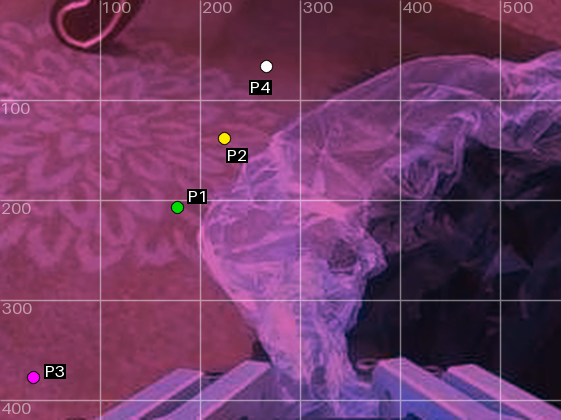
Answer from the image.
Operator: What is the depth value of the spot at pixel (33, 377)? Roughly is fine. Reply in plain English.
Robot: 0.54 m or so.
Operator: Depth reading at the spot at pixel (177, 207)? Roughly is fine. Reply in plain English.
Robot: The depth is 0.73 m.
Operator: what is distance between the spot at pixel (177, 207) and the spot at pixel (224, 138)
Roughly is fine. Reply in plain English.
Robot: Around 0.15 m.
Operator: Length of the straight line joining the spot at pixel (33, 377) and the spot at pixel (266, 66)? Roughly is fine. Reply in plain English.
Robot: Somewhere around 0.59 m.
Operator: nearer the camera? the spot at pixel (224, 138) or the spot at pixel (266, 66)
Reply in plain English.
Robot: It's the spot at pixel (224, 138).
